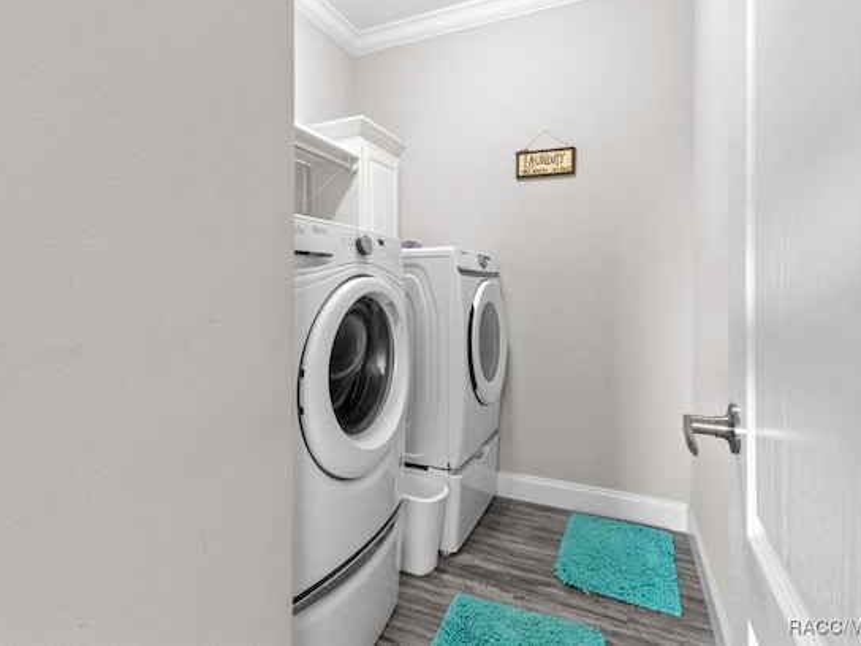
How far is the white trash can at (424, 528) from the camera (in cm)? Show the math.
Edges: (426, 475), (411, 574)
Real size ≈ 37.0 cm
Size in pixels = √((426 - 411)² + (574 - 475)²) = 100 px
Focal length ≈ 470 px
Distance from the camera = focal length × real size / size in pixels = 470 × 37.0 / 100 = 173.9 cm
